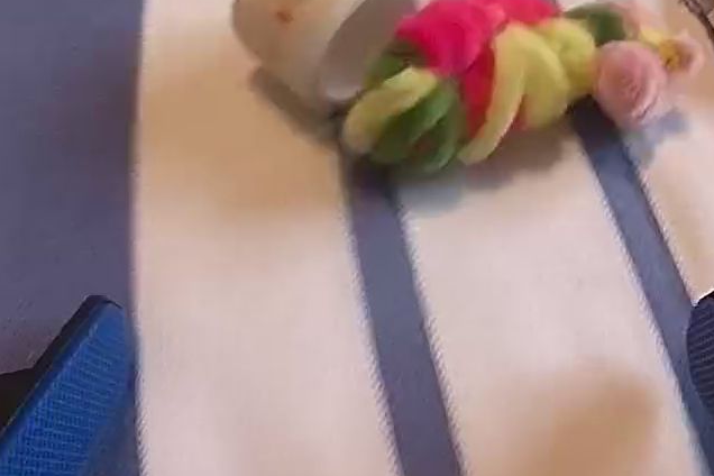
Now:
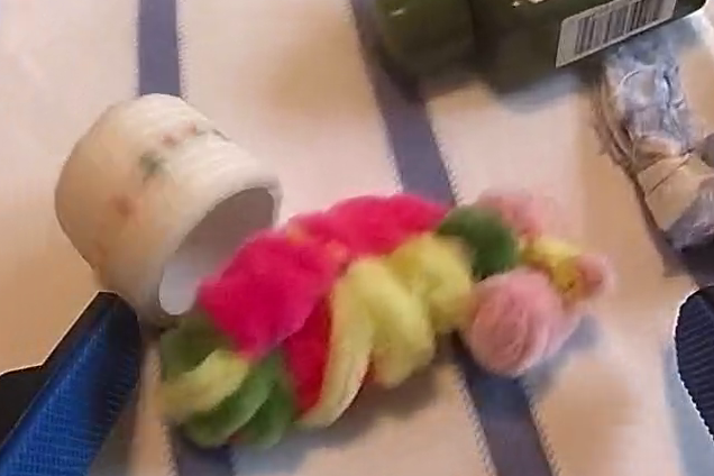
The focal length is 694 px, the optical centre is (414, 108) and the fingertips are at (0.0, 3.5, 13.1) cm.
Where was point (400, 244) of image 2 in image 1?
[539, 21]
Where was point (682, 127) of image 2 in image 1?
out of view
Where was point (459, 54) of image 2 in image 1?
out of view
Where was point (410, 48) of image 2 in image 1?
out of view
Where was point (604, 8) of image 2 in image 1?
out of view
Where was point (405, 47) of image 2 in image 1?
out of view
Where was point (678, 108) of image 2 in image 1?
out of view
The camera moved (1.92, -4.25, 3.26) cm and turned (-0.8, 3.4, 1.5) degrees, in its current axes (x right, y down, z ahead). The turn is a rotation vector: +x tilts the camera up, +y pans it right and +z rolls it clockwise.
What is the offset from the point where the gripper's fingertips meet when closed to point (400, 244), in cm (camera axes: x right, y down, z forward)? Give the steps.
Same point in image 1: (539, 21)
Lens distortion: small
Without the rotation = (539, 21) rotated by (0.8, -3.4, -1.5) degrees = (495, 9)
Parallax in y = 9 - 244 = -235 px
Pixels from centre = 9 - 108 = -99 px
Depth = (focal length · move down - pixels from centre · move ahead) / parallax = (694 · (-4.25) - (-99) · 3.26) / (-235) = (-2949.5 - (-322.74)) / (-235) = -2626.76 / (-235) = 11.2 cm
Right of the camera = (x - centre x) · depth / focal length = (400 - 414) · 11.2 / 694 = -0.2 cm
Down from the camera = (y - centre y) · depth / focal length = (244 - 108) · 11.2 / 694 = 2.2 cm
Offset = (right, down, depth) - fingertips = (-0.2, 2.2, 11.2) - (0.0, 3.5, 13.1) = (-0.2, -1.3, -1.9) cm
If I closed now, would that point be between the fingertips? maybe
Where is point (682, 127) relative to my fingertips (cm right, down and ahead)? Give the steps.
Same point in image 1: out of view, so can't triangulate
Depth by eye ≈ 14.6 cm
Right of the camera ≈ 5.9 cm
Down from the camera ≈ 0.4 cm
Offset = (right, down, depth) - fingertips = (5.9, 0.4, 14.6) - (0.0, 3.5, 13.1) = (5.9, -3.1, 1.5) cm
If I closed now, would that point be between the fingertips? no
